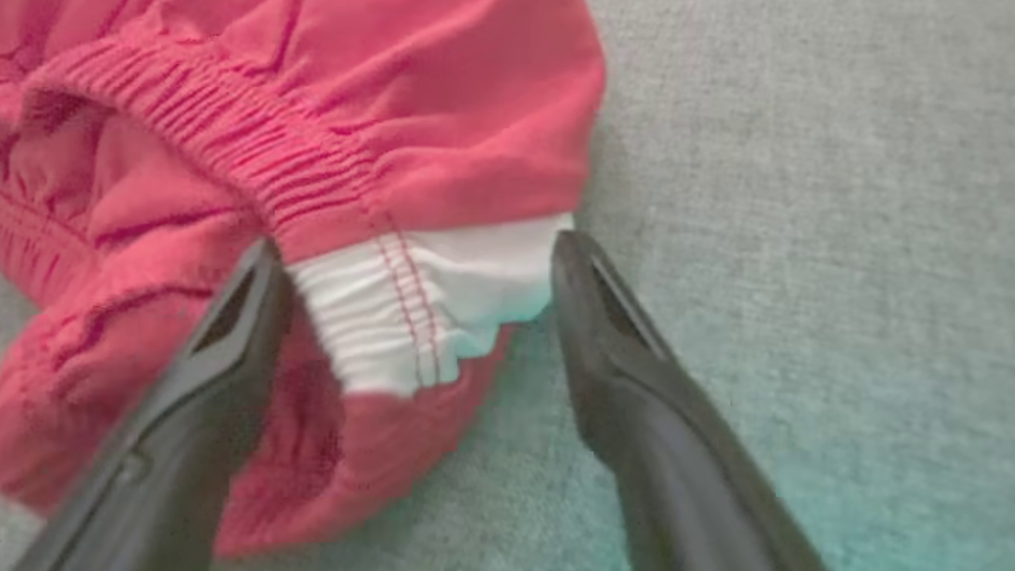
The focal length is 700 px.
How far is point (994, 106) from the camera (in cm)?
14.2
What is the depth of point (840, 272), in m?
0.12
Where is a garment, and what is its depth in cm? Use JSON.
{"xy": [200, 81], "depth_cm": 12.0}
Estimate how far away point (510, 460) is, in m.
0.11
